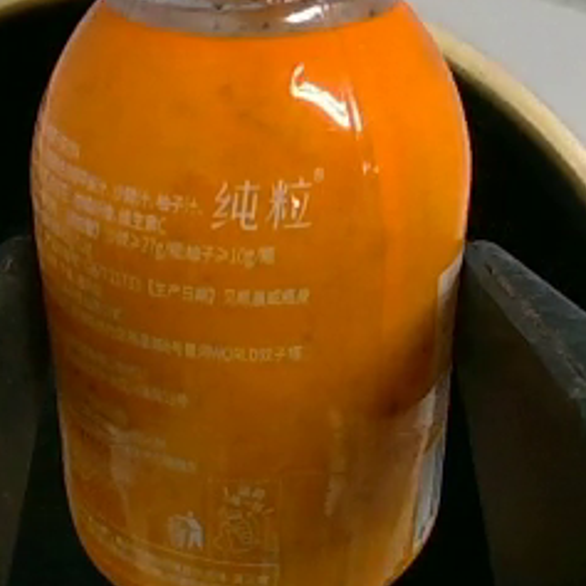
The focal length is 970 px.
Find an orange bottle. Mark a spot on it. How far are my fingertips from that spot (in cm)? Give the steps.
Where the fingertips would meet: pixel (253, 260), depth ~ 14.9 cm
Orange bottle: pixel (253, 154), depth ~ 11.0 cm
Ahead = object depth - fingertip depth = 11.0 - 14.9 = -3.9 cm
Right of the fingertips ~ 0.2 cm
Down from the fingertips ~ -1.6 cm
Distance = sqrt(ahead**2 + right**2 + down**2) = sqrt((-3.9)**2 + 0.2**2 + (-1.6)**2) = 4.2 cm
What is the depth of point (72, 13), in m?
0.228
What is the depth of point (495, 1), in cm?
55.8
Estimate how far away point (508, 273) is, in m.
0.126
